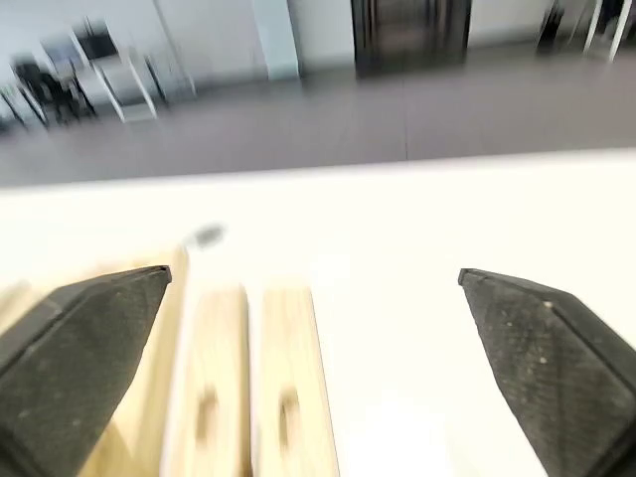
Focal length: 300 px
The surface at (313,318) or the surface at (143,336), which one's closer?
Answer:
the surface at (143,336)
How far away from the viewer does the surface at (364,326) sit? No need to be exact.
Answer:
8 inches
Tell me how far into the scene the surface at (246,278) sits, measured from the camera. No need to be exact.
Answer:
10 inches
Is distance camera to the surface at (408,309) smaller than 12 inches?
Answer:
yep
